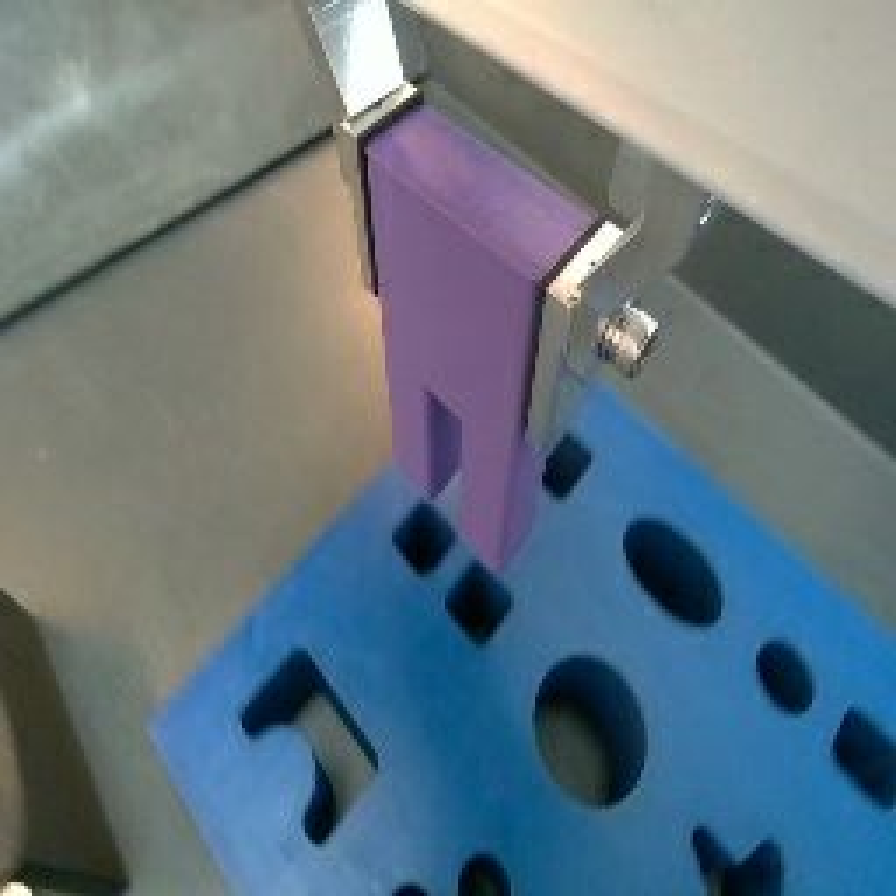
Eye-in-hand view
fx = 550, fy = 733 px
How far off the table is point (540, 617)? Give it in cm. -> around 5.0 cm
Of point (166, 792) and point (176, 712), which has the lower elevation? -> point (166, 792)
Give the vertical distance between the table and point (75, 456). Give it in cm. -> around 0.0 cm
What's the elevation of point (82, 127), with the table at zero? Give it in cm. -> around 5.0 cm
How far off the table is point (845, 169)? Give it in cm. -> around 23.0 cm
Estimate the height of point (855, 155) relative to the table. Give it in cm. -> around 23.1 cm
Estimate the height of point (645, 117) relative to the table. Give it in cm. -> around 22.4 cm
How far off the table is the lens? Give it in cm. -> around 26.6 cm
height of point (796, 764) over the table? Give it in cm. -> around 5.0 cm
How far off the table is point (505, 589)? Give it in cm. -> around 4.9 cm
